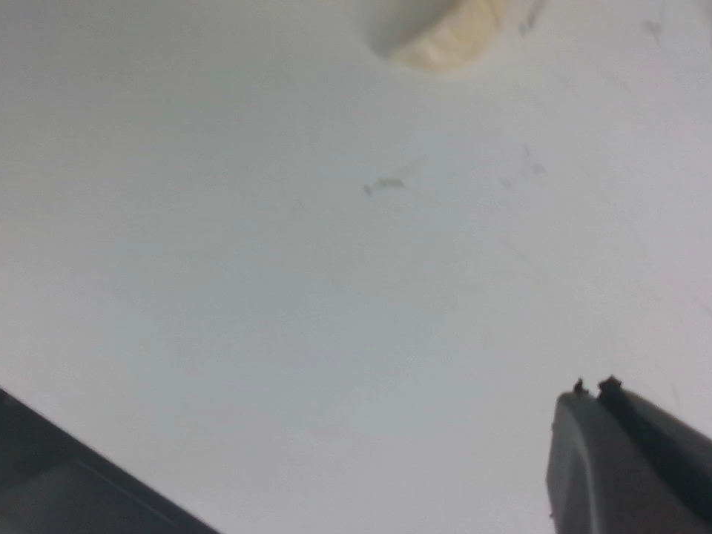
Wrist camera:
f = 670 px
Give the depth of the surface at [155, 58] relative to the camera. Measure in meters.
The depth is 0.315 meters.
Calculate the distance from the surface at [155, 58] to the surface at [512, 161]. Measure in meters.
They're about 0.171 meters apart.
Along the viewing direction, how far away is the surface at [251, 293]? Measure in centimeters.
Around 30.1 centimeters.
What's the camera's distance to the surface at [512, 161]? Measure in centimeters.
Maybe 28.0 centimeters.
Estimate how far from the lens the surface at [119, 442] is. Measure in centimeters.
I'd say 31.5 centimeters.
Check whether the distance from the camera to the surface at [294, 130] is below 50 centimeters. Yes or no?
yes
